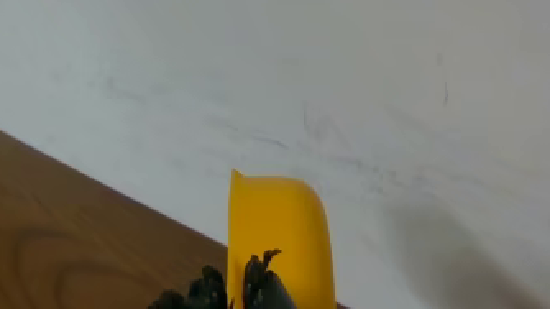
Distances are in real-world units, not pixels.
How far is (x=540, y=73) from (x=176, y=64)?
0.23 metres

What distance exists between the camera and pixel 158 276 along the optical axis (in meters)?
0.46

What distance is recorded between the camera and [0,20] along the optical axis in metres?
0.51

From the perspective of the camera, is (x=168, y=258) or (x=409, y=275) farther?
(x=168, y=258)

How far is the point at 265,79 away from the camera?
1.046 ft

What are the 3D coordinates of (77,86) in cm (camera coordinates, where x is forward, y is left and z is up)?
(48.1, 18.5, 6.4)

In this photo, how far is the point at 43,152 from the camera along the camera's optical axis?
0.65m

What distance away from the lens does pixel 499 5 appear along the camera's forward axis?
21.3 cm

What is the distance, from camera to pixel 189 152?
1.385 feet

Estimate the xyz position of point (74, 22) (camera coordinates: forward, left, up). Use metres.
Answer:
(0.419, 0.165, 0.109)

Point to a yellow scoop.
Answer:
(283, 245)

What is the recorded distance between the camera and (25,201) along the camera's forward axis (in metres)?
0.57

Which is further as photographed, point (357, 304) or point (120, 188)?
point (120, 188)

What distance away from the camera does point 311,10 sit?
0.882ft

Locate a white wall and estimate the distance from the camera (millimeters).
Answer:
(357,0), 250 millimeters

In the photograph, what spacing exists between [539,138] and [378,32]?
0.270ft

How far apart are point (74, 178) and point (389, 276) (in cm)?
38.8

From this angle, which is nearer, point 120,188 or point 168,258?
point 168,258

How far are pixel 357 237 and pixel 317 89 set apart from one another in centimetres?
11.0
